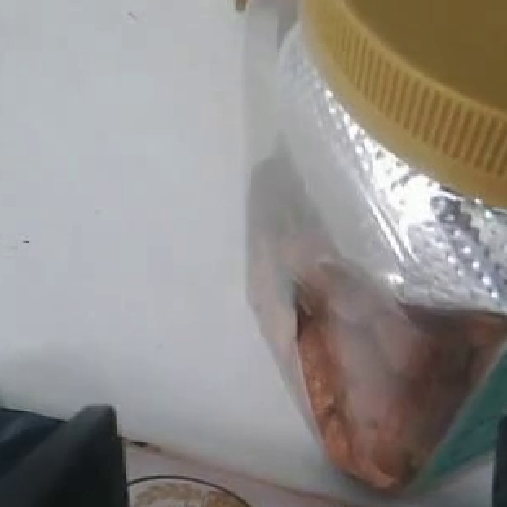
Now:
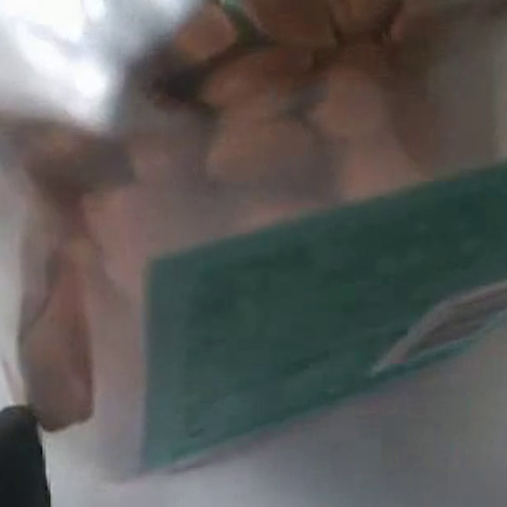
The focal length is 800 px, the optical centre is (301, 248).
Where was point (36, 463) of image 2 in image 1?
on the gripper
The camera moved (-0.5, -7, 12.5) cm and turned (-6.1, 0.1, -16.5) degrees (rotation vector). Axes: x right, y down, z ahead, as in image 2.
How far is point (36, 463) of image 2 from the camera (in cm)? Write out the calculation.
Same point in image 1: it moves with the camera, so can't triangulate
Depth ≈ 11.3 cm
